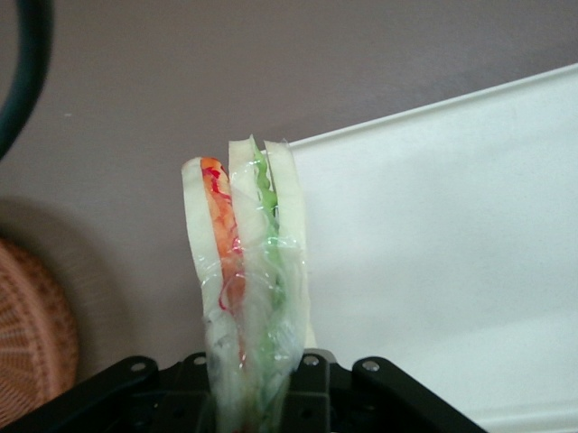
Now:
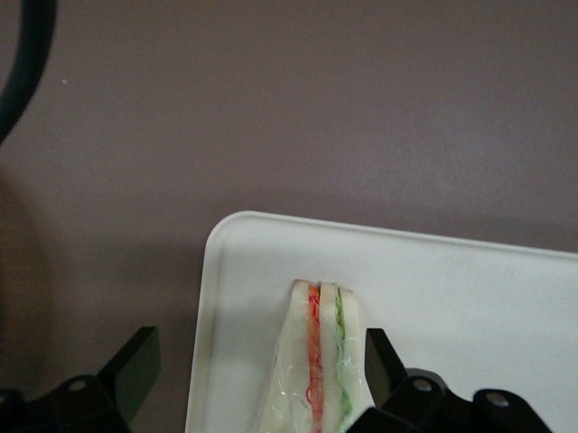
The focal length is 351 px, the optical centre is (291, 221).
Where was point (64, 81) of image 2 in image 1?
[69, 115]
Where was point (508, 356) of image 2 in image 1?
[542, 192]
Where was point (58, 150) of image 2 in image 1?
[85, 173]
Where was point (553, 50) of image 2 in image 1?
out of view
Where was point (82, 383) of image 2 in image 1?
on the gripper
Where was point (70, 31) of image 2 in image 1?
[58, 72]
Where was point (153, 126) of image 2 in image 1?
[151, 120]
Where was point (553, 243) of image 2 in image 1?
[544, 68]
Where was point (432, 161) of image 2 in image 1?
[397, 44]
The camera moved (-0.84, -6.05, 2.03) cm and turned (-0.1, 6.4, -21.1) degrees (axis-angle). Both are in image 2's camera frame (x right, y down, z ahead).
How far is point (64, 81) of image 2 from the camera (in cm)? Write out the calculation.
In image 1: (69, 115)
Lens distortion: small
With the camera's turn undone = (69, 115) rotated by (0.1, -6.4, 21.1) degrees = (70, 21)
Disparity in y = 21 − 81 = -60 px
Pixels from centre = 21 − 221 = -200 px
Depth = (focal length × move down − pixels from centre × move ahead) / disparity = (351 × (-6.05) − (-200) × 2.03) / (-60) = (-2123.55 − (-406)) / (-60) = -1717.55 / (-60) = 28.6 cm
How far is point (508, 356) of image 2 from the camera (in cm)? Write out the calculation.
In image 1: (542, 192)
Lens distortion: small
With the camera's turn undone = (542, 192) rotated by (0.1, -6.4, 21.1) degrees = (482, 273)
Disparity in y = 273 − 356 = -83 px
Pixels from centre = 273 − 221 = 52 px
Depth = (focal length × move down − pixels from centre × move ahead) / disparity = (351 × (-6.05) − 52 × 2.03) / (-83) = (-2123.55 − 105.56) / (-83) = -2229.11 / (-83) = 26.9 cm
